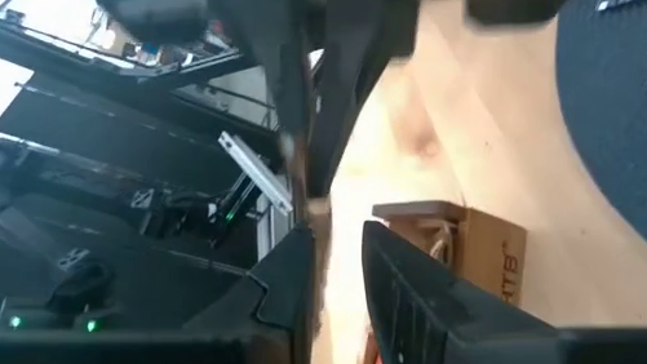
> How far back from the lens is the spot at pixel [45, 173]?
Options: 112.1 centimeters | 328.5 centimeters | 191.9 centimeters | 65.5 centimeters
65.5 centimeters
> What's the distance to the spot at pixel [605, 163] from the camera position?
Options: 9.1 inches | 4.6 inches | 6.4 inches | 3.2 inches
9.1 inches
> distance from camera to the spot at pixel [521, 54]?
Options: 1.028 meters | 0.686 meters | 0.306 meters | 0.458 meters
0.306 meters
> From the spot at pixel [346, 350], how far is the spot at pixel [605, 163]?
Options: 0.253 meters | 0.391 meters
0.253 meters
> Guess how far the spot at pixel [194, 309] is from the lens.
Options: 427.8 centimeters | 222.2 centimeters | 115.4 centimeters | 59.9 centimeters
222.2 centimeters
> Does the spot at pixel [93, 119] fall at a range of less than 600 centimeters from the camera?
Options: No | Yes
Yes
